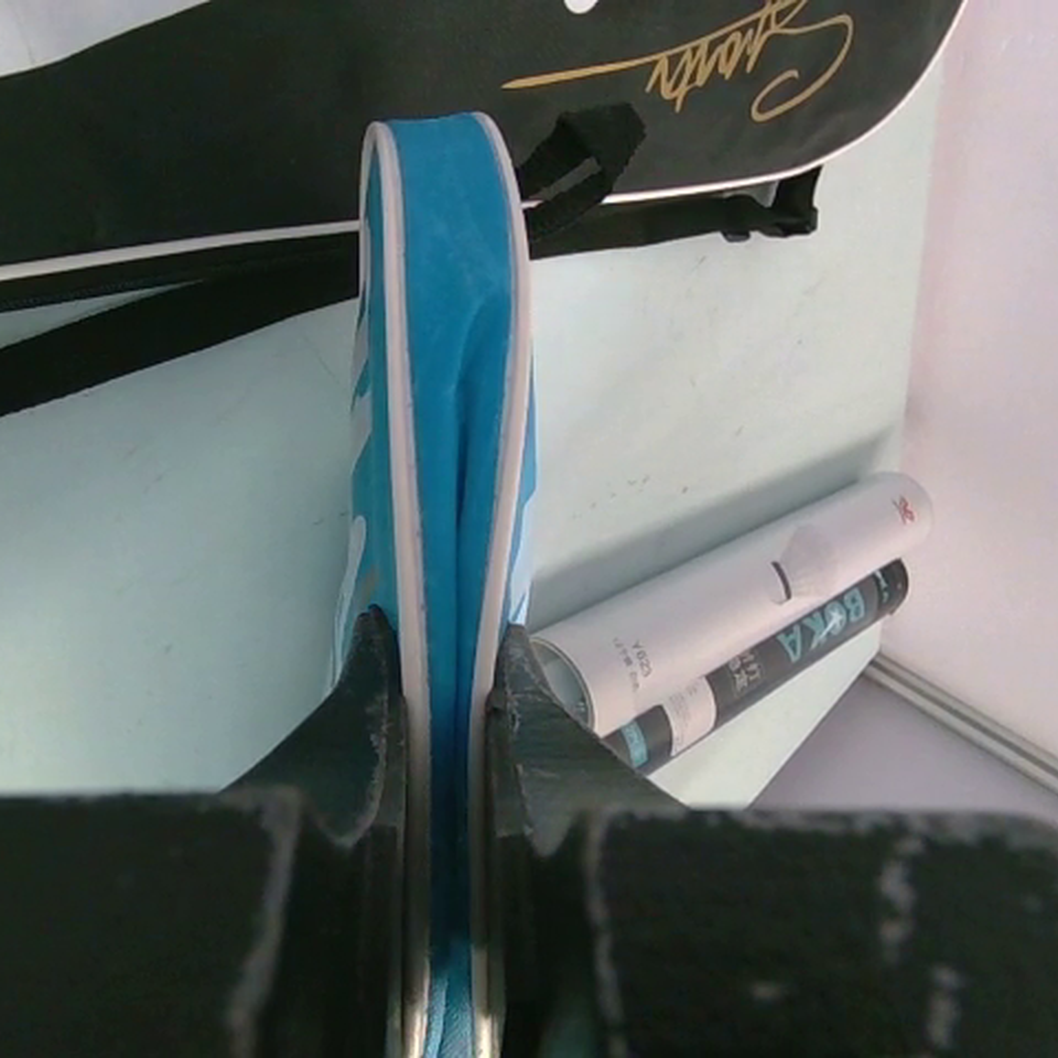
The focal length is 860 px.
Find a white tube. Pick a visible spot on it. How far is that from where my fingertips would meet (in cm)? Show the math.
Where the fingertips would meet: at (455, 639), depth ≈ 14.9 cm
White tube: at (631, 651), depth ≈ 45.3 cm
Forward = object depth − fingertip depth = 45.3 − 14.9 = 30.4 cm
Right of the fingertips ≈ 8.9 cm
Down from the fingertips ≈ 4.3 cm
Distance = √(forward² + right² + down²) = √(30.4² + 8.9² + 4.3²) = 32.0 cm
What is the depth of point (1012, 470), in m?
0.66
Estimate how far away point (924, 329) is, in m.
0.63
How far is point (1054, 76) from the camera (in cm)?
44.8
